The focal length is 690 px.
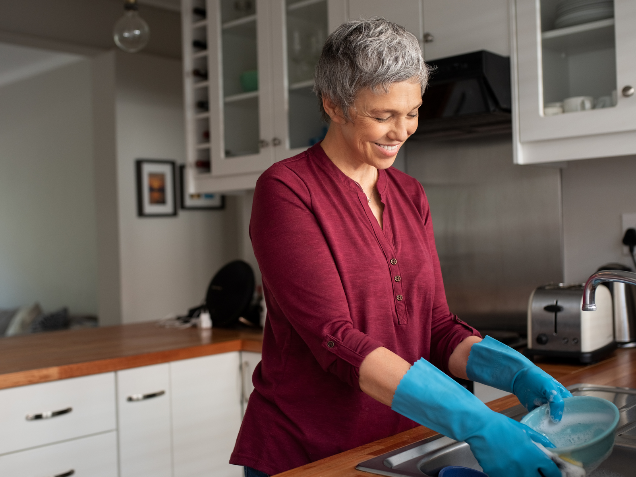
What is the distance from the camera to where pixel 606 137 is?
191cm

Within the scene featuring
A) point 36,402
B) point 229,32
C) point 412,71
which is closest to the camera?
point 412,71

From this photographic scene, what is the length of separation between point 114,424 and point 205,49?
172cm

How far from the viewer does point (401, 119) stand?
45.7 inches

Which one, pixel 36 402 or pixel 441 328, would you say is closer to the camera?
pixel 441 328

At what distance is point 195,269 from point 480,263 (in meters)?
2.46

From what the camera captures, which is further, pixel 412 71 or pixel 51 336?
pixel 51 336

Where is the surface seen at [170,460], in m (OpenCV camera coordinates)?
(-0.50, 0.75, 2.31)

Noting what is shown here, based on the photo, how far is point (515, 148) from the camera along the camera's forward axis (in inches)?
80.3

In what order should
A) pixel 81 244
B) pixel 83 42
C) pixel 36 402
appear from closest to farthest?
pixel 36 402, pixel 83 42, pixel 81 244

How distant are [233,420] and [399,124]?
167 cm

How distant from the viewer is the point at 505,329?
2.45 m

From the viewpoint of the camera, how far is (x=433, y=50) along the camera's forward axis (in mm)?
2281

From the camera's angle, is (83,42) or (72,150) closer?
(83,42)

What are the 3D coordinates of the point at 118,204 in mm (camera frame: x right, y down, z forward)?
(-1197, -205, 4109)

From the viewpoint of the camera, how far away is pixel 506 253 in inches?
95.5

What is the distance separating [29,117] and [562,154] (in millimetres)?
5152

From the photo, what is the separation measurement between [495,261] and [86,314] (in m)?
3.97

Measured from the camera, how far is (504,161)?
242 centimetres

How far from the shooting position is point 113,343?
246 centimetres

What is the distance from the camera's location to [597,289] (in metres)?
1.98

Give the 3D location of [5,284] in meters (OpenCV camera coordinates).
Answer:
(-2.89, 0.43, 6.30)

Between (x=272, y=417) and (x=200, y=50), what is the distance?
2259mm
